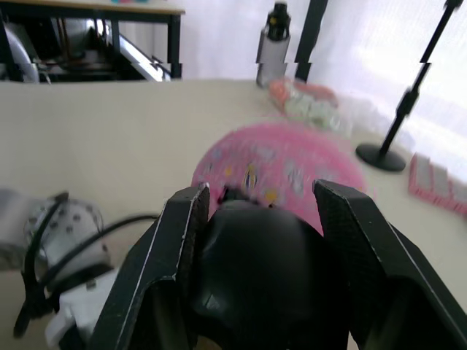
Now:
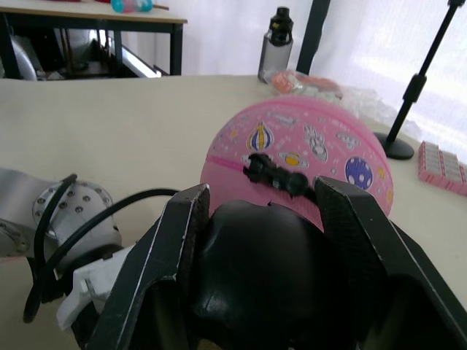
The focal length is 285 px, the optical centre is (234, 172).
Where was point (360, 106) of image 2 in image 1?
[355, 116]
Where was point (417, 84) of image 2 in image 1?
[409, 101]
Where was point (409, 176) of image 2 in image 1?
[399, 189]
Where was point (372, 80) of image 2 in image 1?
[369, 85]
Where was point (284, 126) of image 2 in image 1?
[272, 161]
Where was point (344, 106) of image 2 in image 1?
[339, 114]
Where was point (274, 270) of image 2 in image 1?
on the gripper
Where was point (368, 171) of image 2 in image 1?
hidden
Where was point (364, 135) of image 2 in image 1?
[350, 172]
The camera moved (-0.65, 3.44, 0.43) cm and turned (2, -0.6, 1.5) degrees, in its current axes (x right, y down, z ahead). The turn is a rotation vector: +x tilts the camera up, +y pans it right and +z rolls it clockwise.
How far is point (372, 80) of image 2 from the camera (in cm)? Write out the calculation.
Match in image 1: (369, 85)
Lens distortion: small
With the camera's turn undone = (369, 85) rotated by (-2, 0.6, -1.5) degrees = (369, 92)
Parallax in y = 92 − 80 = 12 px
Pixels from centre = 92 − 172 = -80 px
Depth = (focal length × move down − pixels from centre × move ahead) / parallax = (285 × 3.44 − (-80) × 0.43) / 12 = (980.4 − (-34.4)) / 12 = 1014.8 / 12 = 84.6 cm
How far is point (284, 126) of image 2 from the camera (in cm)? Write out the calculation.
Match in image 1: (272, 161)
Lens distortion: small
With the camera's turn undone = (272, 161) rotated by (-2, 0.6, -1.5) degrees = (275, 170)
Parallax in y = 170 − 126 = 44 px
Pixels from centre = 170 − 172 = -2 px
Depth = (focal length × move down − pixels from centre × move ahead) / parallax = (285 × 3.44 − (-2) × 0.43) / 44 = (980.4 − (-0.86)) / 44 = 981.26 / 44 = 22.3 cm
